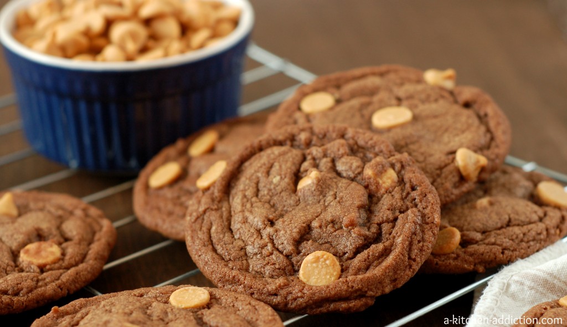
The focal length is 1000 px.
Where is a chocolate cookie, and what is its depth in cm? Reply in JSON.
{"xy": [314, 220], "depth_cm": 28.6}
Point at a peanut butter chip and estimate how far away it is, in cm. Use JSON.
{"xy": [391, 117], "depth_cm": 32.0}
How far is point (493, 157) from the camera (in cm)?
31.3
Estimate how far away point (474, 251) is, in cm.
29.4
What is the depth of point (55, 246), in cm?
29.9
